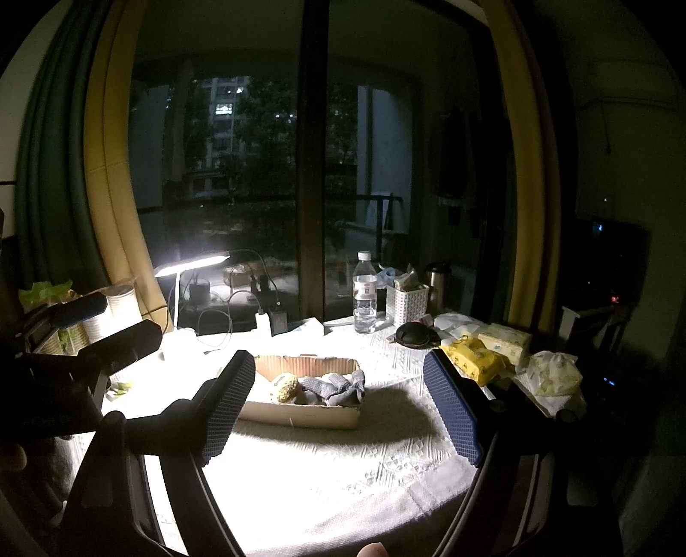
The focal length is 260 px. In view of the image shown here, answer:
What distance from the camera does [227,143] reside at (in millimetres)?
637

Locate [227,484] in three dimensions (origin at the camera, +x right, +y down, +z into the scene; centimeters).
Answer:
(-16.0, 29.2, 26.7)

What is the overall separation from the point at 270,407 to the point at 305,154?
0.644 metres

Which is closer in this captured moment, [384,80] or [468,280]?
[384,80]

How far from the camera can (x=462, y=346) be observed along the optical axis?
53.7 cm

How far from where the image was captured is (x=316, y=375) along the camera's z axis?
0.498m

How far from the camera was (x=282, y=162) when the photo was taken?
0.720 m

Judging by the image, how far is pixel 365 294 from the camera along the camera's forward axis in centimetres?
68.7

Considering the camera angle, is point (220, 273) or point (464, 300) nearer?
point (220, 273)

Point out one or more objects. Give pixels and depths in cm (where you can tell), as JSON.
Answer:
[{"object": "tissue box", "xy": [506, 339], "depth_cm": 50.8}, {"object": "crumpled white bag", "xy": [553, 373], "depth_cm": 39.4}, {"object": "white tablecloth", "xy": [344, 471], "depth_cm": 31.2}, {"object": "clear water bottle", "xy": [364, 296]}, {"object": "white lattice basket", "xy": [406, 301], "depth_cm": 71.5}, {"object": "yellow wipes pack", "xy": [475, 360], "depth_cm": 48.7}]

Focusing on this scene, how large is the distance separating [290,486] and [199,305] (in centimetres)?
50.8

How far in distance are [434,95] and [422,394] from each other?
1.061 metres

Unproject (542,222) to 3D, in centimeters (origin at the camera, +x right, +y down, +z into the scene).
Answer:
(72.3, -20.5, 71.9)

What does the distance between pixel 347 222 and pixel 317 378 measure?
19.75 inches

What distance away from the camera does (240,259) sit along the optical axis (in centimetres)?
70.3

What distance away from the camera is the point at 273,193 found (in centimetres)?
73.6

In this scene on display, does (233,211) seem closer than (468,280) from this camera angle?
Yes

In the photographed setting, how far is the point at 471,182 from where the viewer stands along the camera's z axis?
97.8cm
